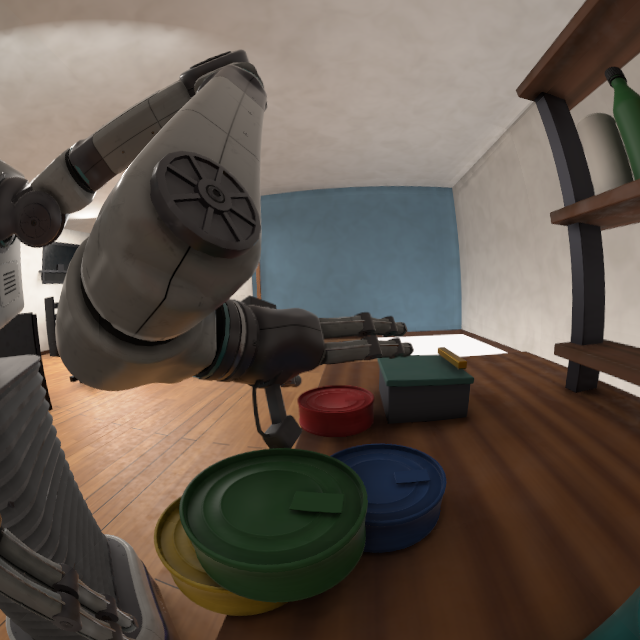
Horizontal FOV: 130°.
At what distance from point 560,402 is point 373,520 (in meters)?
0.334

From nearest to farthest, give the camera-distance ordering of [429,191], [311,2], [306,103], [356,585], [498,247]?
[356,585], [311,2], [306,103], [498,247], [429,191]

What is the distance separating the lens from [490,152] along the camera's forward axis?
330.2 centimetres

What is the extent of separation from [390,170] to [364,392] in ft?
17.306

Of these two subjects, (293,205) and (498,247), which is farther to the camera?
(293,205)

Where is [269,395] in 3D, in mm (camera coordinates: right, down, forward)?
(-38, 57, 205)

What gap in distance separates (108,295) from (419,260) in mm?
5952

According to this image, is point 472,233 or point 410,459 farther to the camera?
point 472,233

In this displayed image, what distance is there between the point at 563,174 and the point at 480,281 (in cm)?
491.9

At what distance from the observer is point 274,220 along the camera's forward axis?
5755 millimetres

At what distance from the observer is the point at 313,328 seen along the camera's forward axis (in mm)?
207

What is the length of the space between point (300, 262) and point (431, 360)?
5.580 m

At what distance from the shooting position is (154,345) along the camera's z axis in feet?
0.356

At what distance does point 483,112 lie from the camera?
2421 mm

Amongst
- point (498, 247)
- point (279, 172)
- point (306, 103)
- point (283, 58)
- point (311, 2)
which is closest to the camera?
point (311, 2)

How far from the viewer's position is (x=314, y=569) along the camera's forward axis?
7.7 cm

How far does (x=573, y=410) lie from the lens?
0.243 meters

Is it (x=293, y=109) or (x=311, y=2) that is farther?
(x=293, y=109)

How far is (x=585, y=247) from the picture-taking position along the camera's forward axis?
26.4 centimetres

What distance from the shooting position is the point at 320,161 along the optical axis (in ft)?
13.890

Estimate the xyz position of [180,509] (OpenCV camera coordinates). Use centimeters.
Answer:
(-6.4, 8.7, 9.8)

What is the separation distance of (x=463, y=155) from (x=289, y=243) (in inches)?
151.16

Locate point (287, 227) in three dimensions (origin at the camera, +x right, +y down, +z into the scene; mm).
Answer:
(-692, -1969, 5739)
